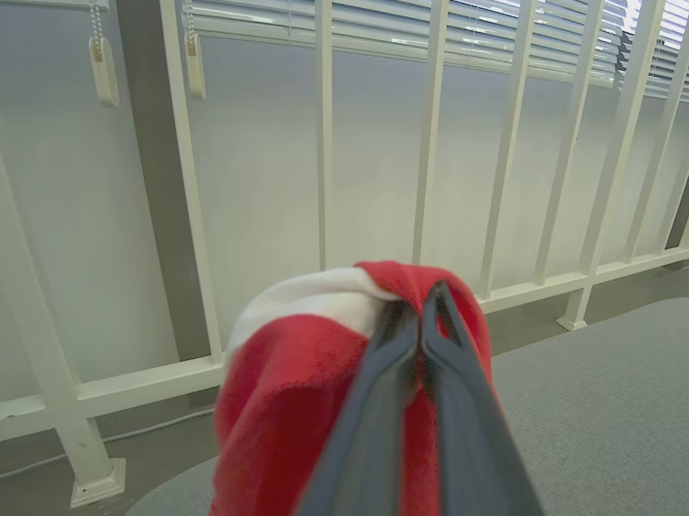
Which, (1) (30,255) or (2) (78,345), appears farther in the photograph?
(2) (78,345)

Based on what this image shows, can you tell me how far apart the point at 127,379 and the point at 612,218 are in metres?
1.26

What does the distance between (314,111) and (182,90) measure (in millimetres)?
216

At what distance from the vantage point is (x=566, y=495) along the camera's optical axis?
0.26 meters

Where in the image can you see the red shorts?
(282,387)

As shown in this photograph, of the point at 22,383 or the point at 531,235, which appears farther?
the point at 531,235

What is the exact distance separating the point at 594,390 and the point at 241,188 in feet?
1.95

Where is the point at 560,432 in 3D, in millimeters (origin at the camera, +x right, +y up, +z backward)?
(191, -156, -311)

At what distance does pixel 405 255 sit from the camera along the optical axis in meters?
0.83

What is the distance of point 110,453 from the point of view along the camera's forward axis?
25.92 inches

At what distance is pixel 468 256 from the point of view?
923 millimetres

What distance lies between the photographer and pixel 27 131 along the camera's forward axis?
56.6cm

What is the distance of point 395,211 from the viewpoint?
2.613 ft

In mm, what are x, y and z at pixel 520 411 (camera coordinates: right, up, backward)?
(164, -144, -335)

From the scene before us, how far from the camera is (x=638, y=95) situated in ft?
2.72

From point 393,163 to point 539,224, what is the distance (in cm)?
47.9

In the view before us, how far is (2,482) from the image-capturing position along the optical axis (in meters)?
0.61

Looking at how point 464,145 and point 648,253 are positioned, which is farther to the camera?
point 648,253
